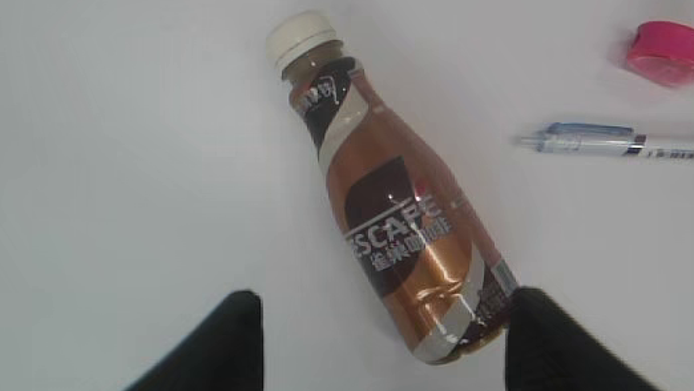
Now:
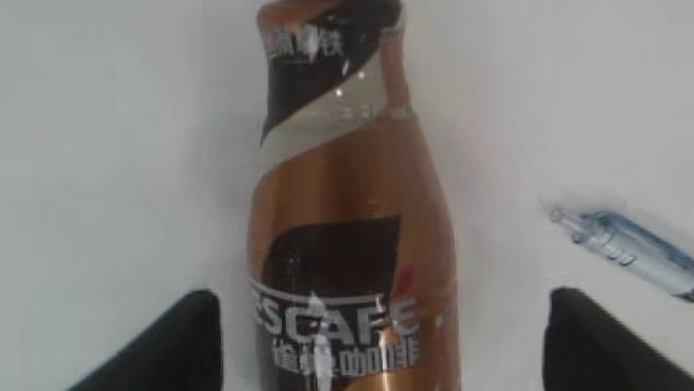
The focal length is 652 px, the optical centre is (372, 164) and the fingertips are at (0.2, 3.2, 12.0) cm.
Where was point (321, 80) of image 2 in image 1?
[328, 111]
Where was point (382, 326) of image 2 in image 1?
[419, 216]
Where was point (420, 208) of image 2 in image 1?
[411, 148]
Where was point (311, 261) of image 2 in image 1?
[366, 196]
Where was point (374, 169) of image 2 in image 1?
[376, 139]
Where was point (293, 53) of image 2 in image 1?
[311, 105]
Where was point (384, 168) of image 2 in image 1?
[381, 136]
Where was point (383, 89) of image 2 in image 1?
[363, 101]
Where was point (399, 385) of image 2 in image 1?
[446, 246]
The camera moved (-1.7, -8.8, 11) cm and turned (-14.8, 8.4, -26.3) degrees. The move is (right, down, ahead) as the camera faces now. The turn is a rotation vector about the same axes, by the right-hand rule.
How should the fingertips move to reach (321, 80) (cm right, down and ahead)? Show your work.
Match in image 1: (328, 111)
Lens distortion: small
Without the rotation = (328, 111) rotated by (14.8, -8.4, 26.3) degrees = (298, -101)
Parallax in y = -101 - 80 = -181 px
Pixels from centre = -101 - 164 = -265 px
Depth = (focal length × move down - pixels from centre × move ahead) / parallax = (652 × (-8.8) - (-265) × 11) / (-181) = (-5737.6 - (-2915)) / (-181) = -2822.6 / (-181) = 15.6 cm
Right of the camera = (x - centre x) × depth / focal length = (321 - 372) × 15.6 / 652 = -1.2 cm
Down from the camera = (y - centre y) × depth / focal length = (80 - 164) × 15.6 / 652 = -2.0 cm
Offset = (right, down, depth) - fingertips = (-1.2, -2.0, 15.6) - (0.2, 3.2, 12.0) = (-1.4, -5.2, 3.6) cm
Between the fingers? no
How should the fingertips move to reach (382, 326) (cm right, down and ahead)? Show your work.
Match in image 1: (419, 216)
Lens distortion: small
Without the rotation = (419, 216) rotated by (14.8, -8.4, 26.3) degrees = (336, 46)
Parallax in y = 46 - 326 = -280 px
Pixels from centre = 46 - 164 = -118 px
Depth = (focal length × move down - pixels from centre × move ahead) / parallax = (652 × (-8.8) - (-118) × 11) / (-280) = (-5737.6 - (-1298)) / (-280) = -4439.6 / (-280) = 15.9 cm
Right of the camera = (x - centre x) × depth / focal length = (382 - 372) × 15.9 / 652 = 0.2 cm
Down from the camera = (y - centre y) × depth / focal length = (326 - 164) × 15.9 / 652 = 4.0 cm
Offset = (right, down, depth) - fingertips = (0.2, 4.0, 15.9) - (0.2, 3.2, 12.0) = (0.0, 0.8, 3.9) cm
Between the fingers? no
